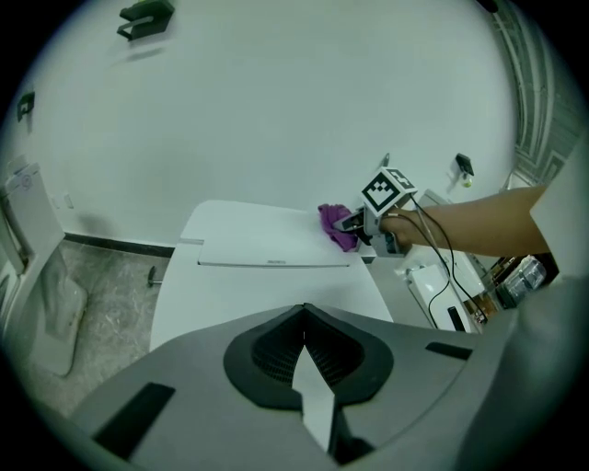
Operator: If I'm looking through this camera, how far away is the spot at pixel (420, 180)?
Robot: 647 mm.
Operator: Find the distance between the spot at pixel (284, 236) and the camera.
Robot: 315 mm.
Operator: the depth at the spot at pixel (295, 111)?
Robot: 372 mm.
